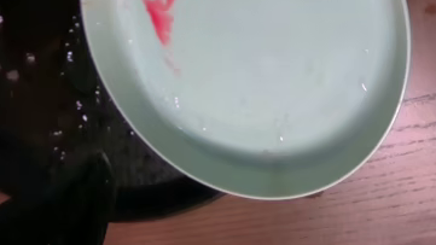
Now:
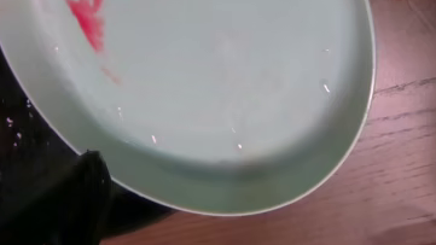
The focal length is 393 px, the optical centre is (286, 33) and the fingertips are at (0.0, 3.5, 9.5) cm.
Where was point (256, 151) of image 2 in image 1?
[295, 144]
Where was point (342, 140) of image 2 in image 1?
[371, 137]
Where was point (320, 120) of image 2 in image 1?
[354, 117]
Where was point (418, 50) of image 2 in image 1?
out of view
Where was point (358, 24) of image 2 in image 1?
[395, 26]
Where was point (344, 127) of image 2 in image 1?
[375, 124]
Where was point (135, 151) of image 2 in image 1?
[188, 138]
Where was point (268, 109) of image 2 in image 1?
[309, 105]
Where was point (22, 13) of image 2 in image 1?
[106, 8]
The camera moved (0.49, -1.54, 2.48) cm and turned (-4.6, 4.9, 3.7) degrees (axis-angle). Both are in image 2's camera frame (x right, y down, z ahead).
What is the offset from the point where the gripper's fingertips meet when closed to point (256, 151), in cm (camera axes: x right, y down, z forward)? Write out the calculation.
In image 1: (295, 144)
Lens distortion: small
Corrected for the turn = (295, 144) rotated by (4.6, -4.9, -3.7) degrees = (268, 111)
Parallax in y = 111 - 151 = -40 px
Pixels from centre = 111 - 33 = 78 px
Depth = (focal length * move down - pixels from centre * move ahead) / parallax = (393 * (-1.54) - 78 * 2.48) / (-40) = (-605.22 - 193.44) / (-40) = -798.66 / (-40) = 20.0 cm
Right of the camera = (x - centre x) * depth / focal length = (256 - 286) * 20.0 / 393 = -1.5 cm
Down from the camera = (y - centre y) * depth / focal length = (151 - 33) * 20.0 / 393 = 6.0 cm
Offset = (right, down, depth) - fingertips = (-1.5, 6.0, 20.0) - (0.0, 3.5, 9.5) = (-1.5, 2.5, 10.5) cm
Between the fingers? no
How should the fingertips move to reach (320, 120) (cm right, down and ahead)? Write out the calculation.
In image 1: (354, 117)
Lens distortion: small
Corrected for the turn = (354, 117) rotated by (4.6, -4.9, -3.7) degrees = (323, 80)
Parallax in y = 80 - 120 = -40 px
Pixels from centre = 80 - 33 = 47 px
Depth = (focal length * move down - pixels from centre * move ahead) / parallax = (393 * (-1.54) - 47 * 2.48) / (-40) = (-605.22 - 116.56) / (-40) = -721.78 / (-40) = 18.0 cm
Right of the camera = (x - centre x) * depth / focal length = (320 - 286) * 18.0 / 393 = 1.6 cm
Down from the camera = (y - centre y) * depth / focal length = (120 - 33) * 18.0 / 393 = 4.0 cm
Offset = (right, down, depth) - fingertips = (1.6, 4.0, 18.0) - (0.0, 3.5, 9.5) = (1.6, 0.5, 8.5) cm
Between the fingers? no
